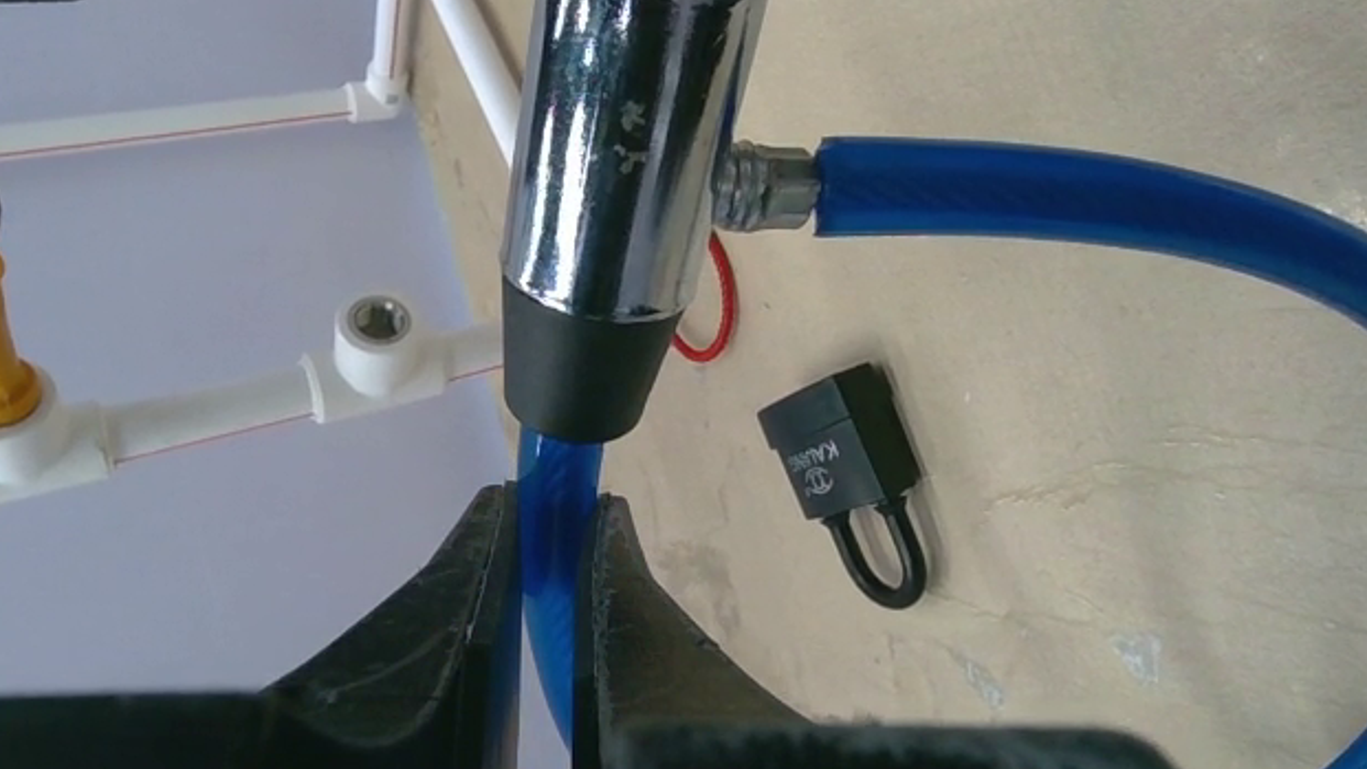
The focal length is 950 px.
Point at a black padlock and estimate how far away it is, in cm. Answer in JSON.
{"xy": [835, 424], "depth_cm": 34.1}
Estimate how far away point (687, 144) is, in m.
0.098
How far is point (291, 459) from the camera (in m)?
0.730
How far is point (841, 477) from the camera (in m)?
0.343
